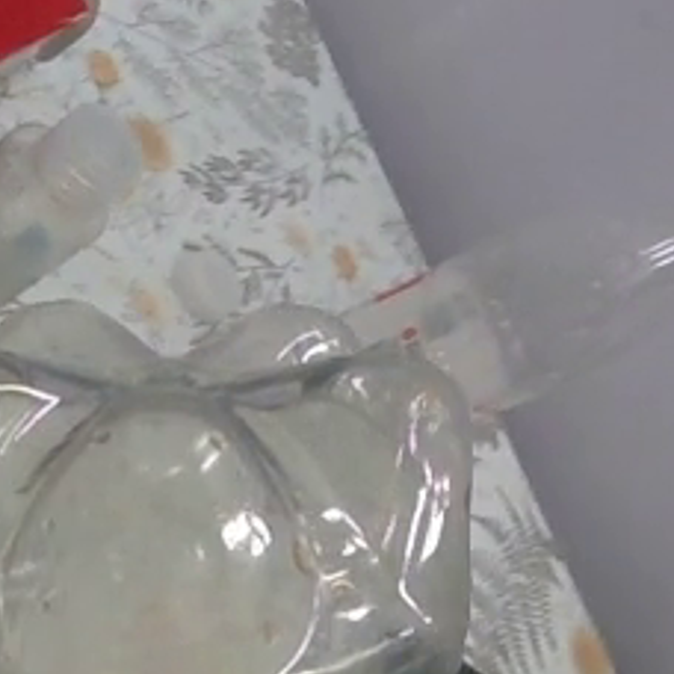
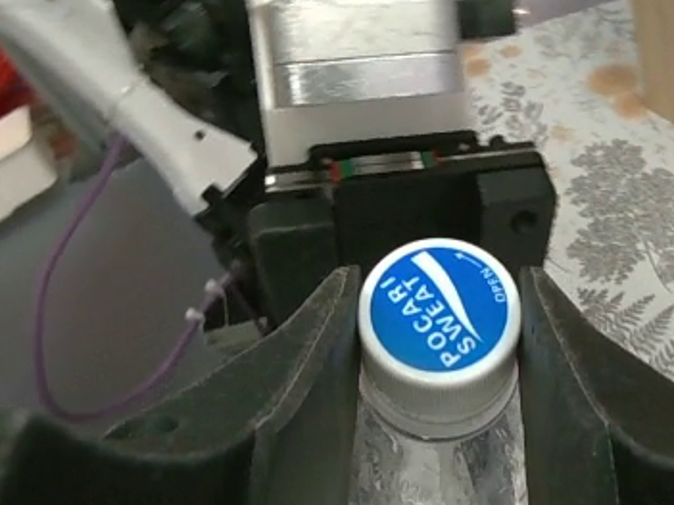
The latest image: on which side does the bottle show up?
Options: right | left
right
